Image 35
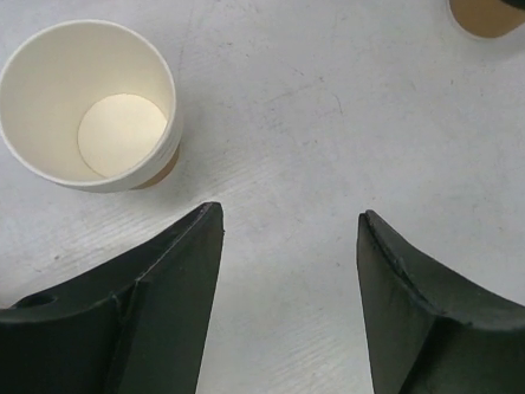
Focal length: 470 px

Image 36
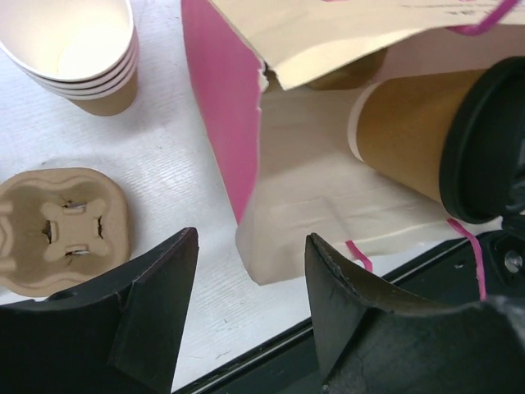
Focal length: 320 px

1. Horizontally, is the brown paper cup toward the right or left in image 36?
right
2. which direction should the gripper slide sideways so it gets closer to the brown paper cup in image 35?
right
